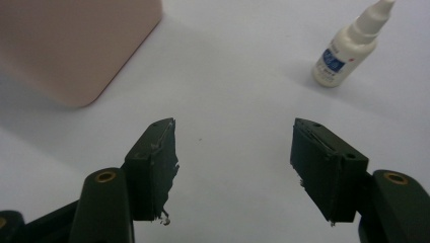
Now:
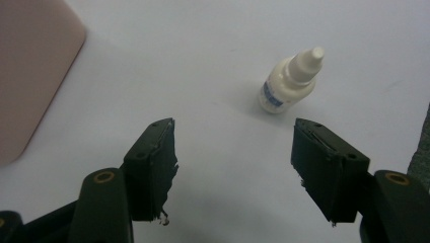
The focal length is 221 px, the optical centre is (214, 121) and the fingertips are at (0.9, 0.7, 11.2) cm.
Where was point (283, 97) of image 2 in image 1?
[347, 55]
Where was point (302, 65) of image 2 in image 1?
[373, 12]
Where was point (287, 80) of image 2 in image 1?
[354, 33]
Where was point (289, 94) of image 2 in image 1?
[354, 50]
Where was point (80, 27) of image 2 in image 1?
[160, 8]
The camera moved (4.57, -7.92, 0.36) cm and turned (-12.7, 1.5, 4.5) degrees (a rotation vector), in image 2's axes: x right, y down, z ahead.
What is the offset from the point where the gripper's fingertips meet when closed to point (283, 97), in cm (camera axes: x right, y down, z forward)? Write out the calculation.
In image 1: (347, 55)
Lens distortion: small
With the camera's turn undone = (347, 55) rotated by (12.7, -1.5, -4.5) degrees = (344, -13)
Disparity in y = -13 − 97 = -110 px
Pixels from centre = -13 − 121 = -134 px
Depth = (focal length × move down − pixels from centre × move ahead) / disparity = (221 × (-7.92) − (-134) × 0.36) / (-110) = (-1750.32 − (-48.24)) / (-110) = -1702.08 / (-110) = 15.5 cm
Right of the camera = (x − centre x) × depth / focal length = (283 − 214) × 15.5 / 221 = 4.8 cm
Down from the camera = (y − centre y) × depth / focal length = (97 − 121) × 15.5 / 221 = -1.7 cm
From the fingertips = (right, down, depth) − fingertips = (4.8, -1.7, 15.5) − (0.9, 0.7, 11.2) = (3.9, -2.4, 4.3) cm
Between the fingers? no
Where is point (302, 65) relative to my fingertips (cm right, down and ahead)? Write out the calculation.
In image 1: (373, 12)
Lens distortion: small
With the camera's turn undone = (373, 12) rotated by (12.7, -1.5, -4.5) degrees = (376, -69)
Disparity in y = -69 − 65 = -134 px
Pixels from centre = -69 − 121 = -190 px
Depth = (focal length × move down − pixels from centre × move ahead) / disparity = (221 × (-7.92) − (-190) × 0.36) / (-134) = (-1750.32 − (-68.4)) / (-134) = -1681.92 / (-134) = 12.6 cm
Right of the camera = (x − centre x) × depth / focal length = (302 − 214) × 12.6 / 221 = 5.0 cm
Down from the camera = (y − centre y) × depth / focal length = (65 − 121) × 12.6 / 221 = -3.2 cm
From the fingertips = (right, down, depth) − fingertips = (5.0, -3.2, 12.6) − (0.9, 0.7, 11.2) = (4.1, -3.9, 1.4) cm
Between the fingers? no
